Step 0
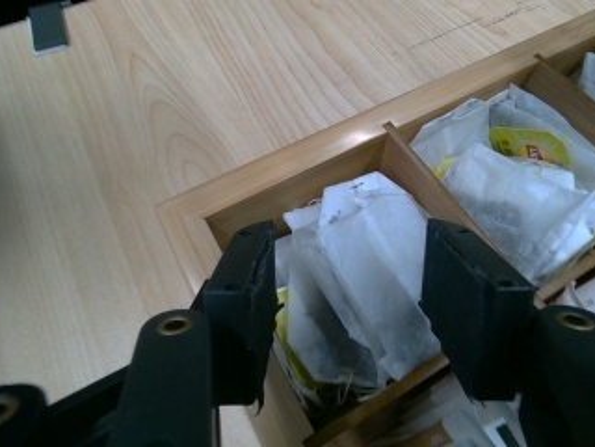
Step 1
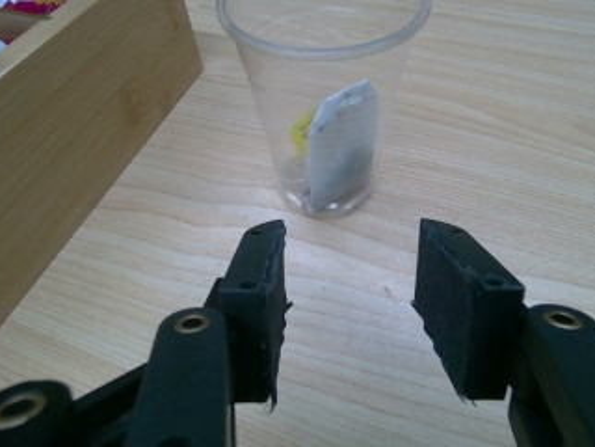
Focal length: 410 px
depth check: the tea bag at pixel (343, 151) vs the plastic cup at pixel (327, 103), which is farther The tea bag.
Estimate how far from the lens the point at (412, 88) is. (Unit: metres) 0.25 metres.
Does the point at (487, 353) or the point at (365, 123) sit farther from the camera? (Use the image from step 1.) The point at (365, 123).
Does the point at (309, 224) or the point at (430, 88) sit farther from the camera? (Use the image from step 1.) The point at (430, 88).
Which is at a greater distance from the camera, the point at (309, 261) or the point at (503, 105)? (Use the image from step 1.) The point at (503, 105).
